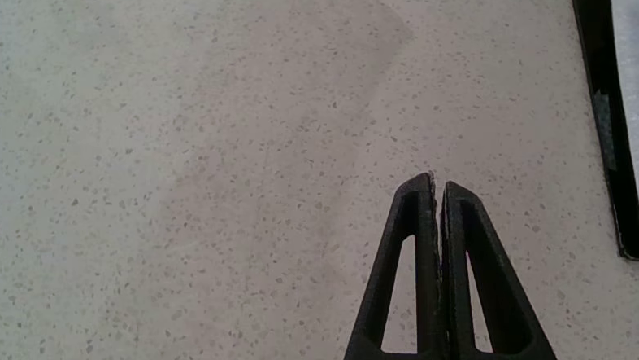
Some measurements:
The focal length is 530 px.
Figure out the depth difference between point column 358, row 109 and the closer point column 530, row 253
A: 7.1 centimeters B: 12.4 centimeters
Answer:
A
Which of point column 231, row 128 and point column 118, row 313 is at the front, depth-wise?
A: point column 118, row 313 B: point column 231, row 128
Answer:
A
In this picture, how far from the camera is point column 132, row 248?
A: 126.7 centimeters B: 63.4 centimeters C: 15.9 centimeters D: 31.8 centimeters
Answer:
D
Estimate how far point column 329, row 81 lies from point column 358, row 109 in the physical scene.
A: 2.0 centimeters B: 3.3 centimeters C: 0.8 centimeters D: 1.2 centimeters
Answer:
B
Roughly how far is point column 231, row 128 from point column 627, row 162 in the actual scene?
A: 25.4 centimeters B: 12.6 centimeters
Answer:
A
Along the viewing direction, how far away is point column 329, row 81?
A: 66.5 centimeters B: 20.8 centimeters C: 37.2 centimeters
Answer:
C
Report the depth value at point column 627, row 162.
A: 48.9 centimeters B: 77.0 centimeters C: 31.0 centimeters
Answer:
C
